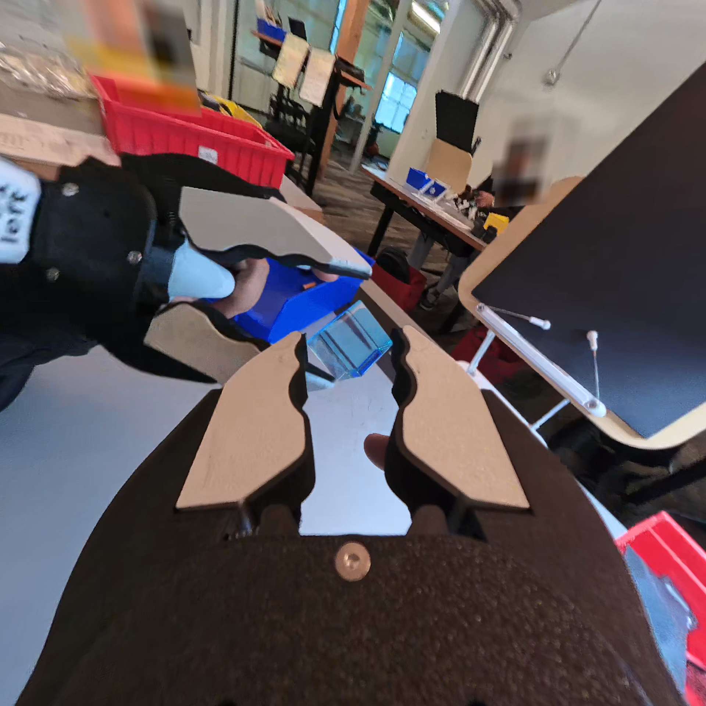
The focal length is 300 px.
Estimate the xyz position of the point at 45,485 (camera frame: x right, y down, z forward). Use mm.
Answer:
(-261, 112, 251)

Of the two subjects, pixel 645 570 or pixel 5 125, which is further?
pixel 5 125

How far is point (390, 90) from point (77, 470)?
6.541 meters

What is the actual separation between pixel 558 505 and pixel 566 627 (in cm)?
2.4

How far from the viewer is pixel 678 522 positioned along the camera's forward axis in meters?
1.627

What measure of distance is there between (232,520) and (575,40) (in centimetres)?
561.0

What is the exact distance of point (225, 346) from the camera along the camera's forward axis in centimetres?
13.9

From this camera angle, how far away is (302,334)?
0.121 m

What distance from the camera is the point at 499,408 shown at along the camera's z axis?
85 millimetres

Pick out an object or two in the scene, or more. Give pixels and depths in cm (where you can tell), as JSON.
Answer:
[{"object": "red plastic crate", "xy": [191, 141], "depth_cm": 68.6}, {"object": "clear blue glass-like cube", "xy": [349, 350]}, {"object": "blue plastic bin", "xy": [305, 302], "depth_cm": 45.2}, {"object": "pale grey bench", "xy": [76, 439], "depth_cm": 28.3}]

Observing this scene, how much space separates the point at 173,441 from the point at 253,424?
0.019 meters

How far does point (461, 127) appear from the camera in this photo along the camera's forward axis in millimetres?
1692

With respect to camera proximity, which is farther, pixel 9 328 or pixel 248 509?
pixel 9 328

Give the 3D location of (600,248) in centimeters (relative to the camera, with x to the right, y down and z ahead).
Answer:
(33.0, -14.0, 39.4)

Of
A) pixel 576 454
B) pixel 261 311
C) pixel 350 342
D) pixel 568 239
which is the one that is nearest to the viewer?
pixel 350 342

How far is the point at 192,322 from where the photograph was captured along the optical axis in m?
0.140

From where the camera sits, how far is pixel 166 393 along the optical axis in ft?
1.148

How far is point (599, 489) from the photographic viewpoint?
1592 millimetres
